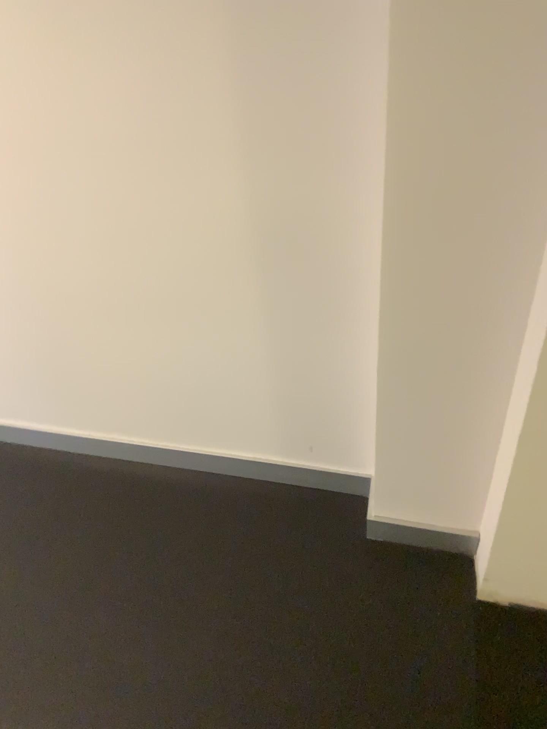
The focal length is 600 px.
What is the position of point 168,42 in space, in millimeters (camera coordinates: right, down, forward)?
(-177, -532, 1005)

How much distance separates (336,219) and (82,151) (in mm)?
513

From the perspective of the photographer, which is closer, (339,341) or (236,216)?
(236,216)

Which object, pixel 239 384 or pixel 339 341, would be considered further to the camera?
pixel 239 384

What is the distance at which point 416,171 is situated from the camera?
0.91 meters

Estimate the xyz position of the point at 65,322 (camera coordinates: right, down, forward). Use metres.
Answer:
(-0.52, -0.10, 1.50)

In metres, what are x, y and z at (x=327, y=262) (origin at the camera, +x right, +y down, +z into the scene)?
(0.11, -0.20, 1.20)

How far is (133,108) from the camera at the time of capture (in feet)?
3.59

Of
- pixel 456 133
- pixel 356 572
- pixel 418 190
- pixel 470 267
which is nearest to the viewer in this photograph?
pixel 456 133

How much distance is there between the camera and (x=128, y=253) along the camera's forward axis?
132 centimetres

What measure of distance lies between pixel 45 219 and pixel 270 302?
521 millimetres

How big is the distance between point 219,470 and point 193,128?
96cm

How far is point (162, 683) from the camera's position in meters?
1.30

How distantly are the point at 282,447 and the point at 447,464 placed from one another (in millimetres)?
456

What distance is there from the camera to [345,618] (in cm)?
137

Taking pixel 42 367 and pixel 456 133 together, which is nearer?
pixel 456 133

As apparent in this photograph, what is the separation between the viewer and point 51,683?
1319mm

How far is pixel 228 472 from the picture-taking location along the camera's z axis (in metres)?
1.71

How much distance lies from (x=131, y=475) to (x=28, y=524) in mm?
297

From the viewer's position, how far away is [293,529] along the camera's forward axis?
1566mm

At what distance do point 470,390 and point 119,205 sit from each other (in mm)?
793

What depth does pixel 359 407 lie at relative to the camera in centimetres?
144

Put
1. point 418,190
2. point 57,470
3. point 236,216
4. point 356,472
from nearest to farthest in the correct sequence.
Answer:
1. point 418,190
2. point 236,216
3. point 356,472
4. point 57,470
